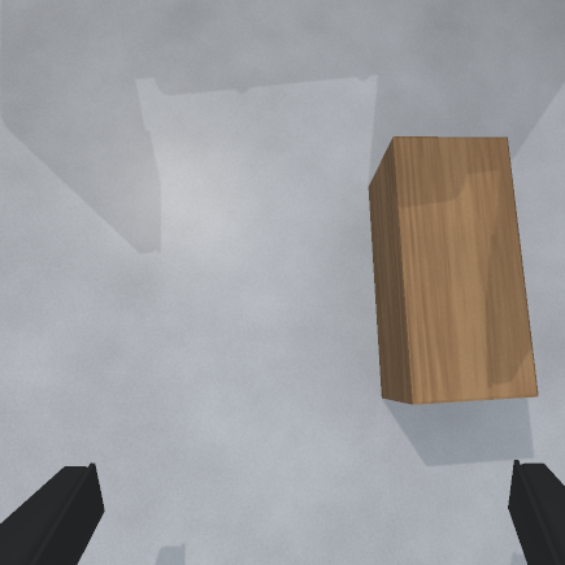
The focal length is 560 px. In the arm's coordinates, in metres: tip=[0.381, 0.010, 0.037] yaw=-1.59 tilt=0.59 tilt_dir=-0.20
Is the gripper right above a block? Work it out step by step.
Block: pixel (450, 273)
Where the gripper would land: (296, 448)
Gap right in the picture ≈ 0.045 m
Gap up in the picture ≈ 0.057 m
Picture right, in the arm's axes = (cos(yaw), sin(yaw)) = (cos(-1.59), sin(-1.59)) = (-0.019, -1.000)
Picture up, in the arm's axes = (-sin(yaw), cos(yaw)) = (1.000, -0.019)
Move = gap right · picture right + gap up · picture up = 0.045 · (-0.019, -1.000) + 0.057 · (1.000, -0.019) = (0.056, -0.046) m
Goal = tip + move = (0.381, 0.010) + (0.056, -0.046) = (0.437, -0.036) m
Distance to move = √(0.056² + (-0.046)²) = 0.072 m
Lined up (within 0.02 m)? 0.072 ≥ 0.02, so no
